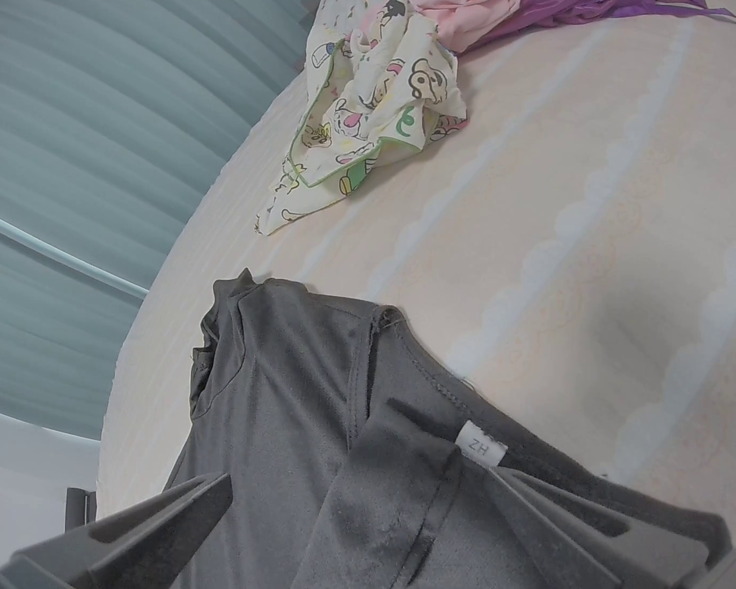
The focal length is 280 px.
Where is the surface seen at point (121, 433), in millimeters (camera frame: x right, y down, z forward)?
(-645, 340, 504)

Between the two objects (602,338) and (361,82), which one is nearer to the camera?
(602,338)

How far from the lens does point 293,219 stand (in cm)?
29.0

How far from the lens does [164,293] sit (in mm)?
678

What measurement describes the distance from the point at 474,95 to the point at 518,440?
263 millimetres

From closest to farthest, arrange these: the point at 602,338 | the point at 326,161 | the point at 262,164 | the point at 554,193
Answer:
1. the point at 602,338
2. the point at 554,193
3. the point at 326,161
4. the point at 262,164

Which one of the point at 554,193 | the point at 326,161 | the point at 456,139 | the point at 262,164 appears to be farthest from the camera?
the point at 262,164

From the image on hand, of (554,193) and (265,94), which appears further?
(265,94)

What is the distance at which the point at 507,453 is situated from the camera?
91mm

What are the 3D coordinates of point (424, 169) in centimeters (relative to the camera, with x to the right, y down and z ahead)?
(4.2, -9.4, 20.4)

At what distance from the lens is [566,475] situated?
0.074 metres

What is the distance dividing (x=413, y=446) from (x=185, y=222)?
1.580 metres

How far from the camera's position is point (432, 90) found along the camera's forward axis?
166 millimetres

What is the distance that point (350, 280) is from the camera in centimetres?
19.4

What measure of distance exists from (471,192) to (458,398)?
0.402 feet

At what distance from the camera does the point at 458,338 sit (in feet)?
0.424

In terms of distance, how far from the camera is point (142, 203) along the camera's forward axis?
111.1 cm

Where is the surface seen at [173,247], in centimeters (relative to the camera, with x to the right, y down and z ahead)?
(-77.9, -21.3, 97.9)

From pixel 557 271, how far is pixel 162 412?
48.8 centimetres

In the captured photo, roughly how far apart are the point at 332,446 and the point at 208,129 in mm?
1523

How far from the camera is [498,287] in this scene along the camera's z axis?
5.08 inches

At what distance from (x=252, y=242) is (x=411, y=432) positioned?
1.067 feet

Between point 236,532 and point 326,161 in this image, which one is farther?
point 326,161
